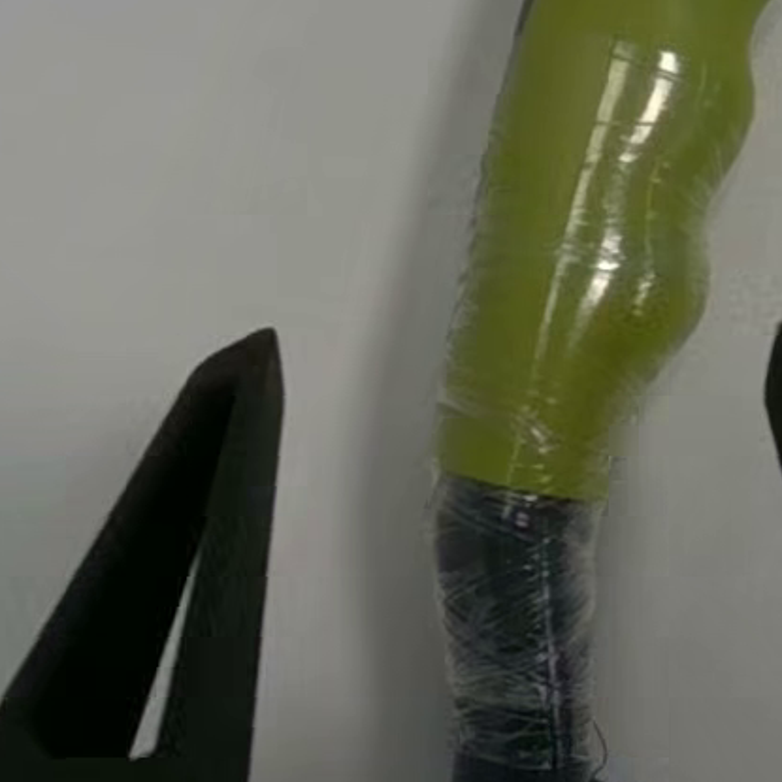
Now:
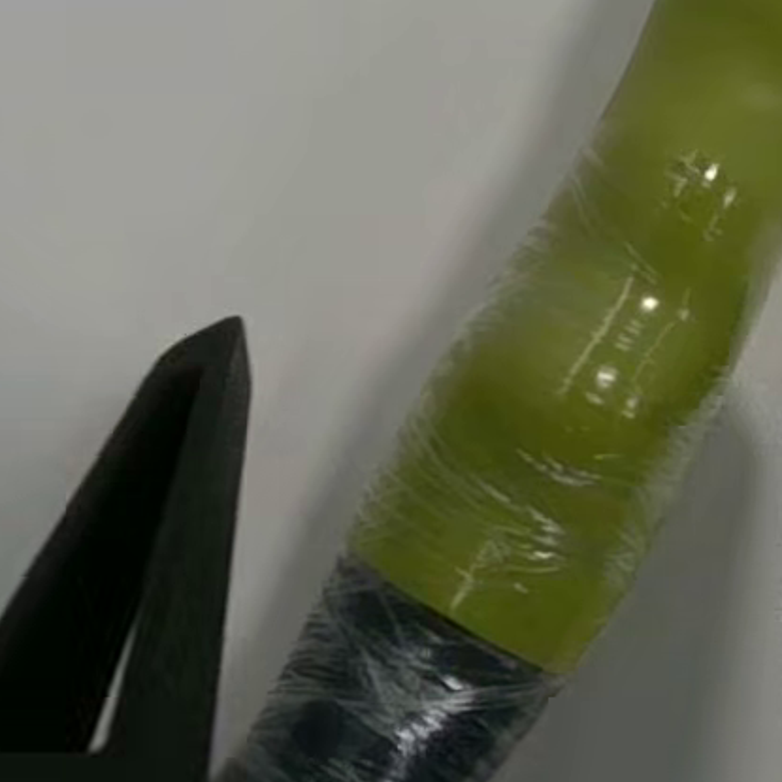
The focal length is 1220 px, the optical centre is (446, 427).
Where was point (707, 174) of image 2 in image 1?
moved
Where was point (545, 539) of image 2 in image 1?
moved
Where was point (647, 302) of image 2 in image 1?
moved
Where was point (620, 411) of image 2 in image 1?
moved
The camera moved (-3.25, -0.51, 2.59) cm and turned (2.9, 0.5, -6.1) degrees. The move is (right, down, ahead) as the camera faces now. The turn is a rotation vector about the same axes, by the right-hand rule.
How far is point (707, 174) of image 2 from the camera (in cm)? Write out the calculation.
Match in image 1: it moved, so can't triangulate
Depth by eye ≈ 12.5 cm
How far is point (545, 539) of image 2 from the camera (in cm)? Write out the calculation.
Match in image 1: it moved, so can't triangulate
Depth by eye ≈ 12.2 cm
